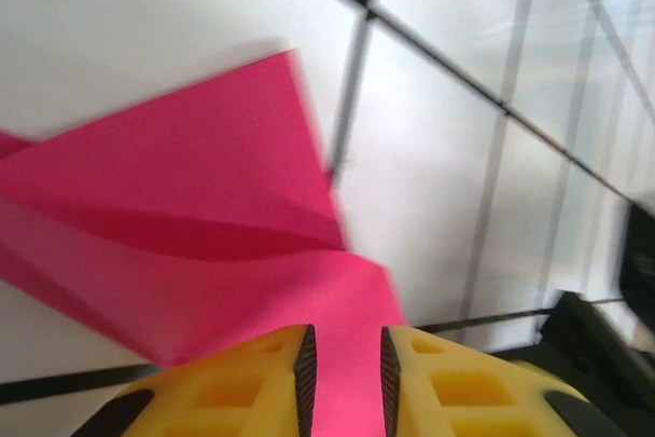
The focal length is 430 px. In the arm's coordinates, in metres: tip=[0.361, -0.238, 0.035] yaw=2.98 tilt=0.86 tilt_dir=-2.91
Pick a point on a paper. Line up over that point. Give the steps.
Paper: pixel (215, 208)
Spot straight below the gripper: (278, 310)
Error right in the image ≈ -0.016 m
Error up in the image ≈ 0.030 m
Image right, in the arm's axes = (cos(yaw), sin(yaw)) = (cos(2.98), sin(2.98)) = (-0.987, 0.161)
Image up, in the arm's axes = (-sin(yaw), cos(yaw)) = (-0.161, -0.987)
Move = error right * image right + error up * image up = -0.016 * (-0.987, 0.161) + 0.030 * (-0.161, -0.987) = (0.011, -0.032) m
New position = tip + move = (0.361, -0.238) + (0.011, -0.032) = (0.372, -0.270) m
Length of the move = sqrt(0.011^2 + (-0.032)^2) = 0.034 m
Lined up before the move (within 0.02 m)? 0.034 >= 0.02, so no
